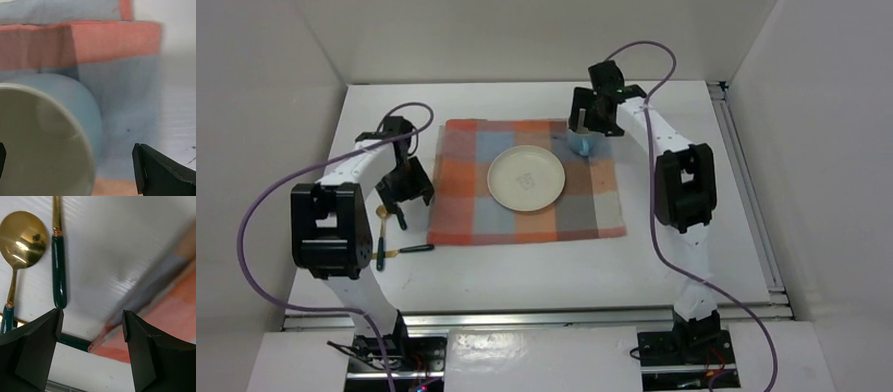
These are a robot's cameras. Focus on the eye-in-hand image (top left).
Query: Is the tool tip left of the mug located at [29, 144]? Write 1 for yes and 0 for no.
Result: 0
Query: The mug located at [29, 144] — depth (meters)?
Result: 0.190
